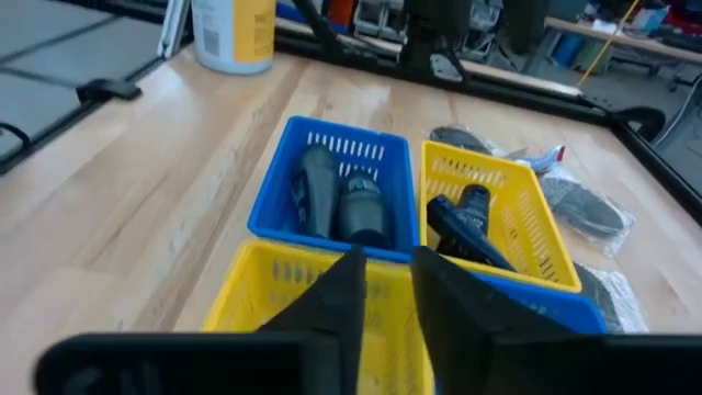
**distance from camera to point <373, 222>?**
10.4 in.

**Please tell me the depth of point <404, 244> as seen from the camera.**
9.8 in.

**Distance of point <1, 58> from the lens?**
76.8 in.

